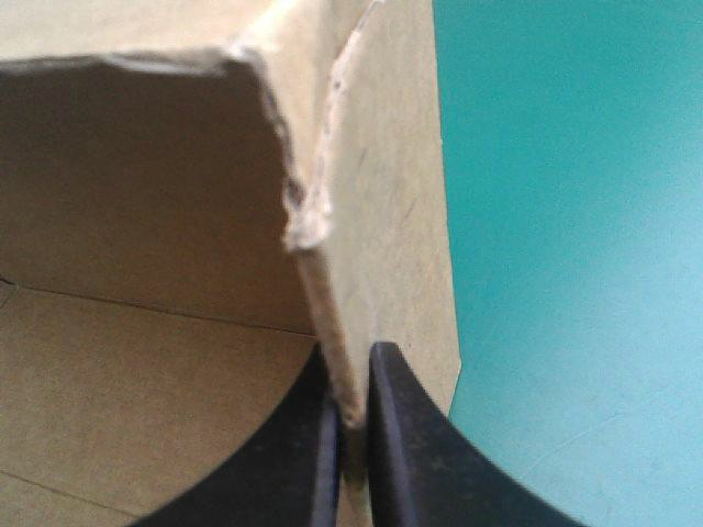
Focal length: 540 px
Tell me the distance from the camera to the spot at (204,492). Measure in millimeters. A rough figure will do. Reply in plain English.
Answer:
That's 65 millimetres.
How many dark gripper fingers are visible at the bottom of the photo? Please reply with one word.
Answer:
Two
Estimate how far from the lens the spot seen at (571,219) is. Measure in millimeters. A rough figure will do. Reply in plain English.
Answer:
Approximately 280 millimetres.
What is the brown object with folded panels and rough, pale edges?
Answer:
It is an open cardboard box.
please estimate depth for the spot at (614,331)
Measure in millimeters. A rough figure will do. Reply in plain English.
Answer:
The depth is 240 millimetres.
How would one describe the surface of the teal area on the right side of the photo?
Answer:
It is mostly smooth and plain, with a faint line near the bottom.
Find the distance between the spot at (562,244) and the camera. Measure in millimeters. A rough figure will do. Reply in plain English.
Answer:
About 272 millimetres from the camera.
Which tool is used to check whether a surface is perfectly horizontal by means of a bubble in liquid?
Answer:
A spirit level
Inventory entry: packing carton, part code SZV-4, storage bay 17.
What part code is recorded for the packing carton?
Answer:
SZV-4
